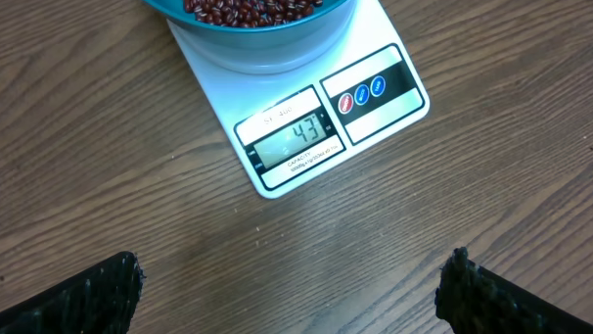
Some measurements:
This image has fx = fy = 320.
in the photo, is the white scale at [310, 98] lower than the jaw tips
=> No
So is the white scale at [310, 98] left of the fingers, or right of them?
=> Right
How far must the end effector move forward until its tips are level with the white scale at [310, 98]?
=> 16 centimeters
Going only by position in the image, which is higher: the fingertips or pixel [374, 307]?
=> The fingertips
